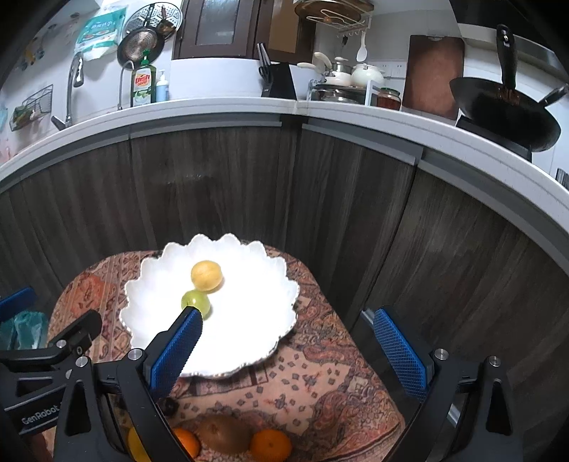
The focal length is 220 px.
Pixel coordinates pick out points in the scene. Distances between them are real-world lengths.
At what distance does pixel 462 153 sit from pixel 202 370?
416 millimetres

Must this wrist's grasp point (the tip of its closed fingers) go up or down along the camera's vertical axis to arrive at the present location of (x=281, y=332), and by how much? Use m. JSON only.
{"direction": "down", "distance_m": 0.083}

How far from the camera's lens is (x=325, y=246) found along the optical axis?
544 millimetres

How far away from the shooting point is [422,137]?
238mm

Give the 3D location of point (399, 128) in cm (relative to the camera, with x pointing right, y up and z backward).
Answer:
(16.9, 17.6, -26.9)

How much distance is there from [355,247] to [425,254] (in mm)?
167

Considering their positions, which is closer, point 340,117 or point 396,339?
point 396,339

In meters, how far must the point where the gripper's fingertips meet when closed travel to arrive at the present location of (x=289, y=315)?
0.183

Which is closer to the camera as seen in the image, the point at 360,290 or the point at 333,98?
the point at 360,290

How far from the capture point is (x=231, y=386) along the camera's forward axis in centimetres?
25.0

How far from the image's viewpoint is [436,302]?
0.938 feet

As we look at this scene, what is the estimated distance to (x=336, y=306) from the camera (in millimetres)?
547

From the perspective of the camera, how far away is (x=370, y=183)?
1.211 feet

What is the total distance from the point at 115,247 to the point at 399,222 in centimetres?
70.6

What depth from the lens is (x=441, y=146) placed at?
0.216 metres

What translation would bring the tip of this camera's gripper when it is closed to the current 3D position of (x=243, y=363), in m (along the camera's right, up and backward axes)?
(-0.055, -0.107, -0.104)

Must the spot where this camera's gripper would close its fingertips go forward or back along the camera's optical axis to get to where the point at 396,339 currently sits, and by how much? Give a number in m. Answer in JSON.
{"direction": "back", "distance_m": 0.050}

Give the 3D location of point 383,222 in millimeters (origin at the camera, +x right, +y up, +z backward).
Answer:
(169, 39, -361)

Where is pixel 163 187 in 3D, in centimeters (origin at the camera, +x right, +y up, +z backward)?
(-32.0, 14.7, -48.3)

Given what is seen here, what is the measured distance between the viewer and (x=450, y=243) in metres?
0.253

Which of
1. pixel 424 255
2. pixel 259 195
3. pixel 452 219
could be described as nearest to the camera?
pixel 452 219

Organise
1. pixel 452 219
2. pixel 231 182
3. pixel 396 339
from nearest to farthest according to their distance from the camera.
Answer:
pixel 396 339 → pixel 452 219 → pixel 231 182

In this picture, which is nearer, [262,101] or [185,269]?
[185,269]

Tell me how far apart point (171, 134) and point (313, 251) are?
1.581 feet

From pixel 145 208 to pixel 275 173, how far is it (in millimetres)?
382

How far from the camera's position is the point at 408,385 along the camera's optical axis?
6.4 cm

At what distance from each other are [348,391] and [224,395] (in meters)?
0.173
